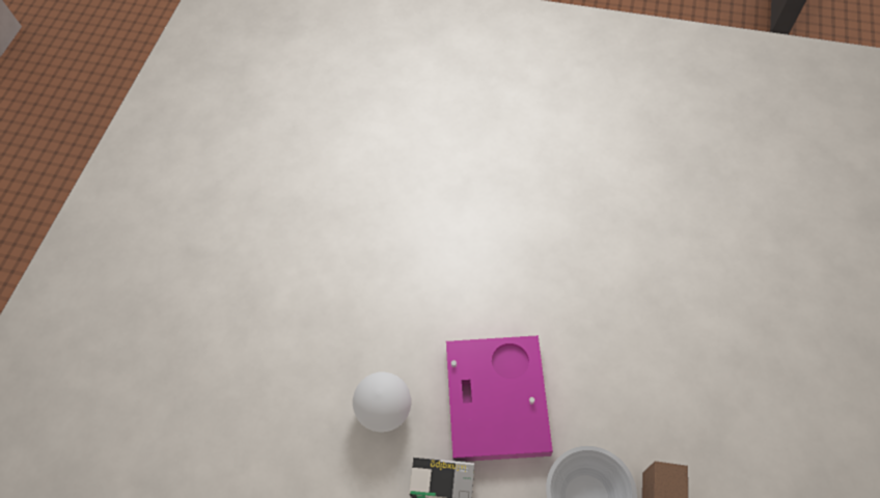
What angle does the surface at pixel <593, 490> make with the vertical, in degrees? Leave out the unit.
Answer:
90
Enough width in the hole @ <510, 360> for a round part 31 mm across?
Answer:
Yes.
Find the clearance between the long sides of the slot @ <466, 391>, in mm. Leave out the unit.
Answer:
11
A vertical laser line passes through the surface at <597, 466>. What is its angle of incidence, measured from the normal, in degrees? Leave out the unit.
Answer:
61
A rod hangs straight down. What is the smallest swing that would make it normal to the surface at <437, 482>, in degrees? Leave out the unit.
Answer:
0
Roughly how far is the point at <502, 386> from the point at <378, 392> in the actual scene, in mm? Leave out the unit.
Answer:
146
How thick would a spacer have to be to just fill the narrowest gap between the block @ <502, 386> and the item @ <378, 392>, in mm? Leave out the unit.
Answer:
44
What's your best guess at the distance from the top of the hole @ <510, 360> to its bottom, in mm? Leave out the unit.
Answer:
7
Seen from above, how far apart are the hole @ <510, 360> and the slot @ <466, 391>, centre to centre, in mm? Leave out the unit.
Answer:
63
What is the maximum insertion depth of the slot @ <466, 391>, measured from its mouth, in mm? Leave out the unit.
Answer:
18
